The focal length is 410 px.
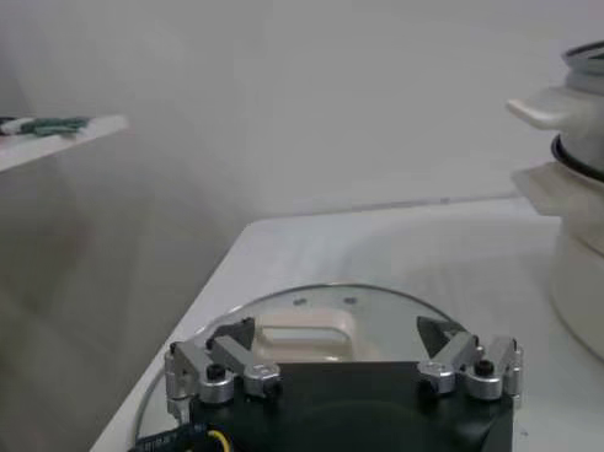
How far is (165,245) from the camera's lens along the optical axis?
757mm

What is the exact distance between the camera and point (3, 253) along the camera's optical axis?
83.3cm

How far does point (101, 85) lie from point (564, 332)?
2.328 ft

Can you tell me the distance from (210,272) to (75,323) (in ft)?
1.173

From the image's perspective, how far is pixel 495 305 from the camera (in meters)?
0.383

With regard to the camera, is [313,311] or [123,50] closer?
[313,311]

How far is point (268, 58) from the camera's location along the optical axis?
595 mm

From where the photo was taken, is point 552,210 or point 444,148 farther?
point 444,148

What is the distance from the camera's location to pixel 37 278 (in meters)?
0.844

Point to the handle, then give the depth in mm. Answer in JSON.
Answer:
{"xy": [306, 338], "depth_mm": 323}

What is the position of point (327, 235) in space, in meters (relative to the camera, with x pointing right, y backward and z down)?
(0.038, -0.591, 0.014)

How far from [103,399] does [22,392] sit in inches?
8.52

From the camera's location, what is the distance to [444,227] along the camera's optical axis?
0.550 meters

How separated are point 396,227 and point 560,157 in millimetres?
285

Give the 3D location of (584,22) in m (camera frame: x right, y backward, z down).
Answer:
(0.366, -0.507, -0.263)

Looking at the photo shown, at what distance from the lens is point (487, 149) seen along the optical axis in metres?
0.588

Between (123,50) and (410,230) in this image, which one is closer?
(410,230)

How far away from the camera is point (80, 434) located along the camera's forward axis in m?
1.025
